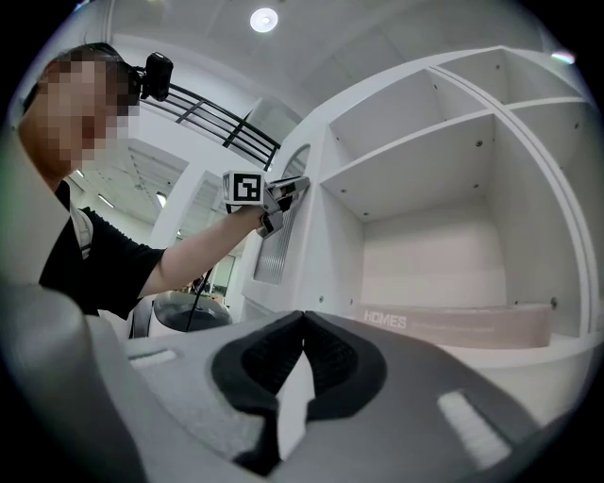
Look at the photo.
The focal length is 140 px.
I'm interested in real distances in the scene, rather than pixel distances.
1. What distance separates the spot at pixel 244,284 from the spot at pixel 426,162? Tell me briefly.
approx 60.0cm
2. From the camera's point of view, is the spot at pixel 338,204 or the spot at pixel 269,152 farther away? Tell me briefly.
The spot at pixel 269,152, I'd say.
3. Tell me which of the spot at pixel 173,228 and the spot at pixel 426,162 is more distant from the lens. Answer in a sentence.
The spot at pixel 173,228 is further away.
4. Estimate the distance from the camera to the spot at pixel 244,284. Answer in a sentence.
Its depth is about 46.3cm.
